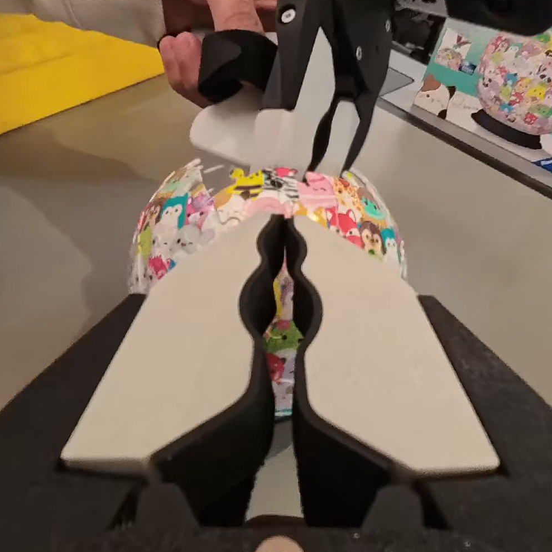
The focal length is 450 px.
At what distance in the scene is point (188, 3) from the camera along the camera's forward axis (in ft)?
0.785

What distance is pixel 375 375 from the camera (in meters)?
0.077

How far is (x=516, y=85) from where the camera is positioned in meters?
0.456

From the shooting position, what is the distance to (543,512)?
59 mm

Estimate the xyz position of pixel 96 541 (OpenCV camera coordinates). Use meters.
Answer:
(-0.020, 0.030, 0.053)

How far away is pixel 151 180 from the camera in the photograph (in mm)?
363

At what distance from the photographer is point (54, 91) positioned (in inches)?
15.12

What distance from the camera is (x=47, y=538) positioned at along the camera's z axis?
0.187 feet

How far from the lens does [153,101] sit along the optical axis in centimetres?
44.5

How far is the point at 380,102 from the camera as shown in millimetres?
529

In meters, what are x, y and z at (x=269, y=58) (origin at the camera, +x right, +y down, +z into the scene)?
(-0.003, -0.092, 0.183)
